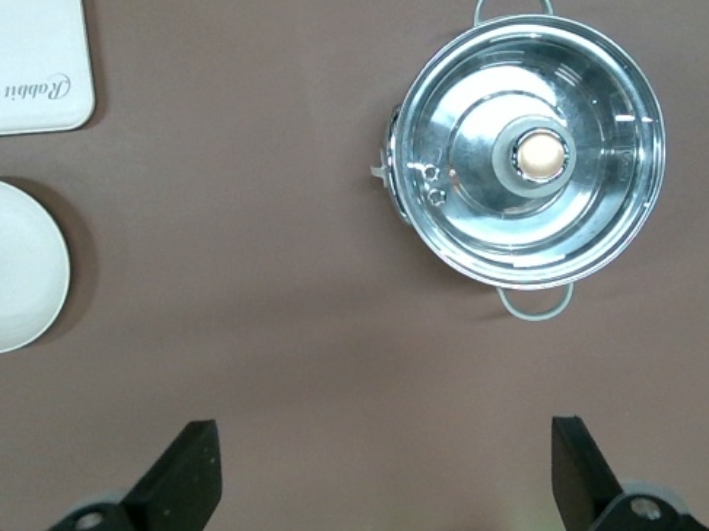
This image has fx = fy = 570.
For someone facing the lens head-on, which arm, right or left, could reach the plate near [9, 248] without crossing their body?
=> right
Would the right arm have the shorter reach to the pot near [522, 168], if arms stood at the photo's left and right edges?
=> yes
